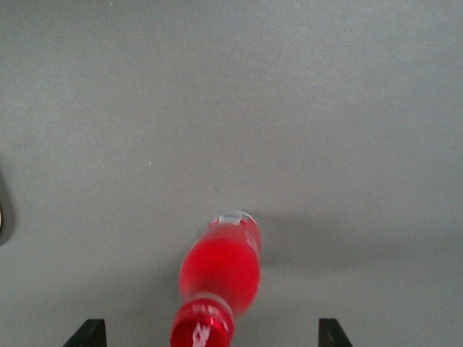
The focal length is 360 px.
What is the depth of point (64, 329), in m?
0.348
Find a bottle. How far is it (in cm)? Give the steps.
Pixel: (219, 275)
Endpoints: (180, 271), (249, 306)
Size in the image = √((249 − 180)² + (306 − 271)²) = 77 px
True size ≈ 4.6 cm
Distance from the camera = focal length × true size ÷ size in the image = 360 × 4.6 ÷ 77 = 21.5 cm
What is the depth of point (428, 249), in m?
0.323
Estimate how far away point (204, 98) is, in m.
0.314
